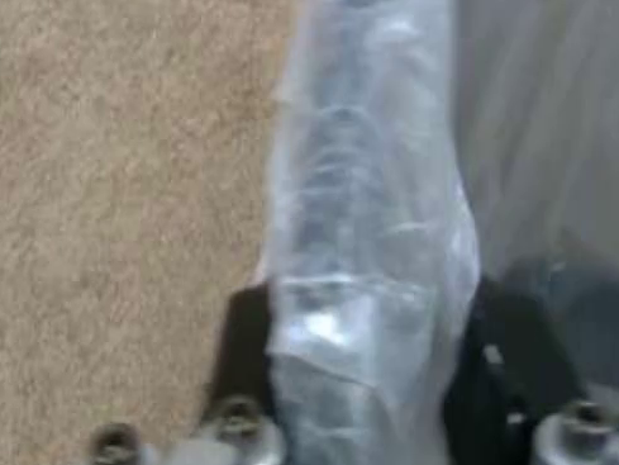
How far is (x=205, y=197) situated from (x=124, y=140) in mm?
61

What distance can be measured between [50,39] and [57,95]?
34 millimetres

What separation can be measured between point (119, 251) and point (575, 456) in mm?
325

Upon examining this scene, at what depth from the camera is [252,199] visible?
372 mm

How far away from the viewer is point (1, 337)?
359mm

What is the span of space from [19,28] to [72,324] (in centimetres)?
16.6

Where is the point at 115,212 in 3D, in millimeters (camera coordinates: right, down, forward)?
(-116, -9, 378)

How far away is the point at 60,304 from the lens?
1.189 feet

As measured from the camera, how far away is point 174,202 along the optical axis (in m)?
0.38

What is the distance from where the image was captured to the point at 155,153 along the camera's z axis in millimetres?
387

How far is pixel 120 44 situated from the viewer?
413mm

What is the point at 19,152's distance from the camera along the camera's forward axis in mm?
395

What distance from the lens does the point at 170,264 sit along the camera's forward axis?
36.4 cm

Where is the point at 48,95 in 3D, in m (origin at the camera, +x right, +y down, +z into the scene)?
(-0.166, -0.065, 0.406)

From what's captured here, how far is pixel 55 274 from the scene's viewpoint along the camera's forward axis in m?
0.37

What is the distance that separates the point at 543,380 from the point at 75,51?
0.39 m

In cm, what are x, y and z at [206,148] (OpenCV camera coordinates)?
(-6.2, -3.8, 38.5)
